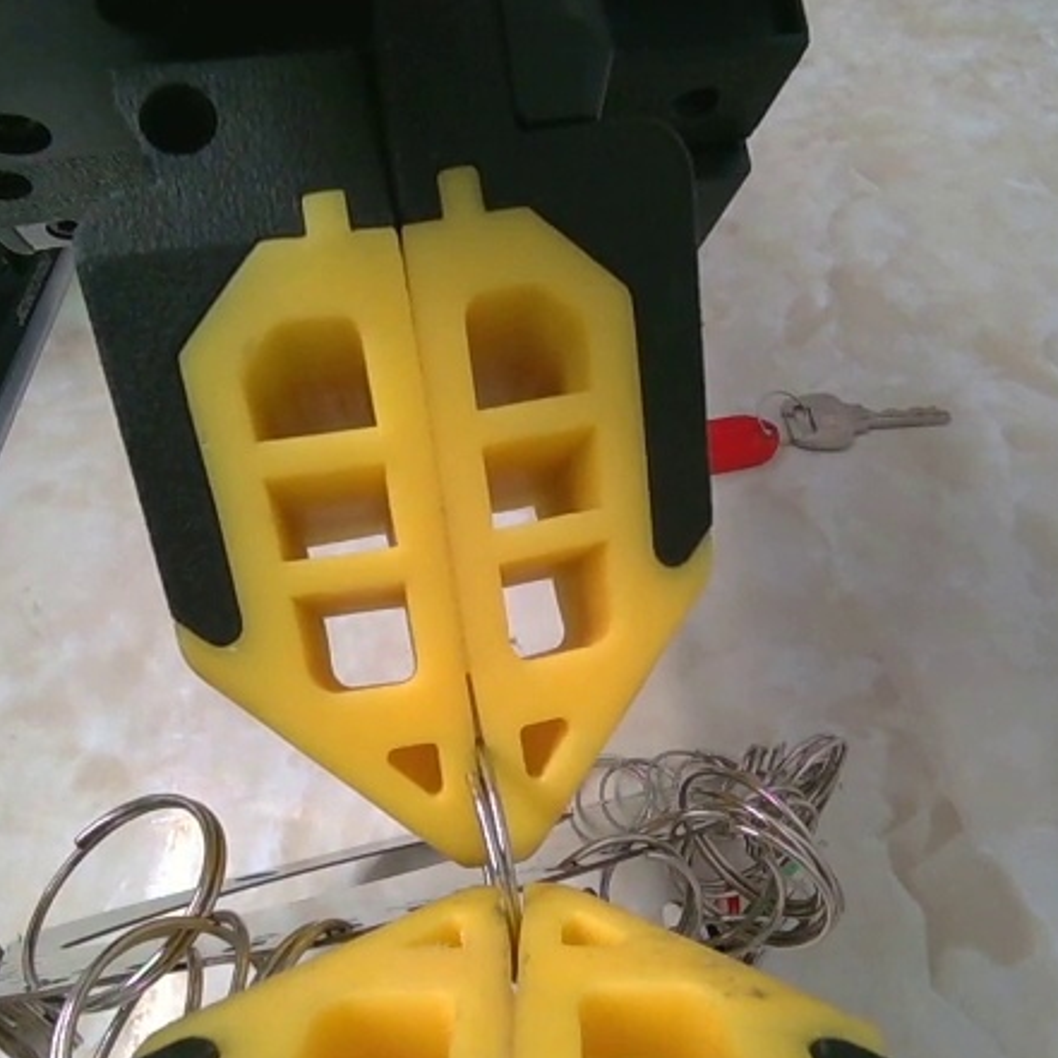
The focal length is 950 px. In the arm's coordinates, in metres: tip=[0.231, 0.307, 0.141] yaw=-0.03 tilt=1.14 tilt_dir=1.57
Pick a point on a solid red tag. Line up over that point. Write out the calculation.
Solid red tag: at (737, 440)
Spot straight below the gripper: below the picture
Gap right in the picture ~ 0.066 m
Gap up in the picture ~ 0.196 m
Picture right, in the arm's axes = (cos(yaw), sin(yaw)) = (cos(-0.03), sin(-0.03)) = (1.000, -0.030)
Picture up, in the arm's axes = (-sin(yaw), cos(yaw)) = (0.030, 1.000)
Move = gap right * picture right + gap up * picture up = 0.066 * (1.000, -0.030) + 0.196 * (0.030, 1.000) = (0.072, 0.194) m
Target = tip + move = (0.231, 0.307) + (0.072, 0.194) = (0.303, 0.501) m
Length of the move = sqrt(0.072**2 + 0.194**2) = 0.207 m
Lined up already (within 0.02 m)? 0.207 >= 0.02, so no
